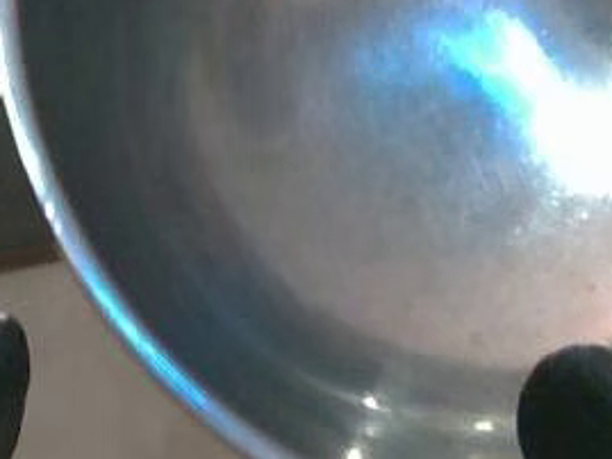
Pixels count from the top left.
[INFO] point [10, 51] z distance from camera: 0.11 metres
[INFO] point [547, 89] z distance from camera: 0.16 metres
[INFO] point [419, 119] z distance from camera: 0.16 metres
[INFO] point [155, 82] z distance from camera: 0.14 metres
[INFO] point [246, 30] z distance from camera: 0.15 metres
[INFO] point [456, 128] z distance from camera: 0.16 metres
